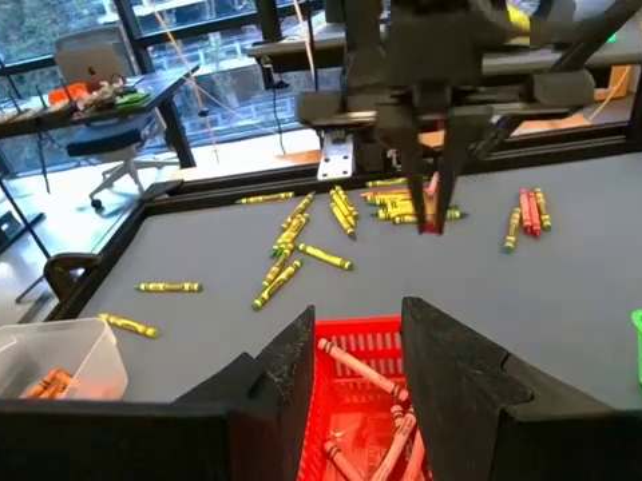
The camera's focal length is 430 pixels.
### Point 442,307: less than 0.3 m from camera?
No

### Measure point 151,36 to point 442,307, straight line. Use m. Tell me briefly.
It's about 3.40 m.

### how far away is point 537,223 from point 133,162
Use m. Tell me briefly.
Roughly 3.00 m in a straight line.

### Looking at this photo, what's the depth of point 308,40, in m? Tell me briefly.
Approximately 0.93 m.

